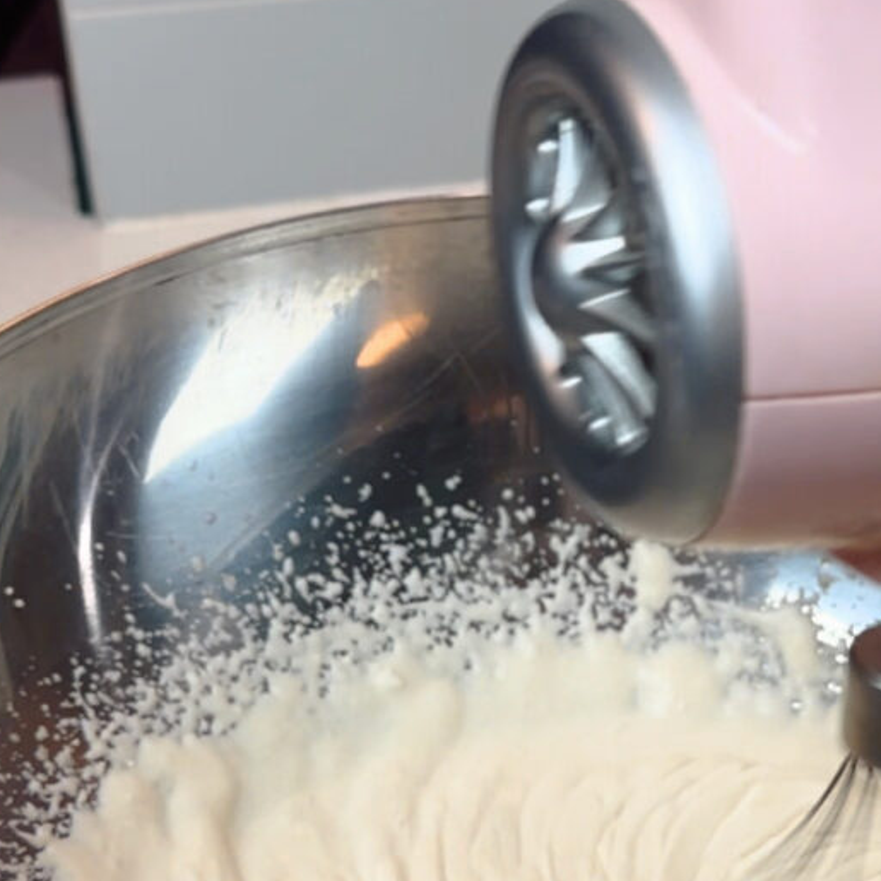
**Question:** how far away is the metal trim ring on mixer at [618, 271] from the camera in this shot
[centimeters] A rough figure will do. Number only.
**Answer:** 45

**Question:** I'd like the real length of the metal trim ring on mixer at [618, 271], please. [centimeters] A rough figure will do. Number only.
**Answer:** 8

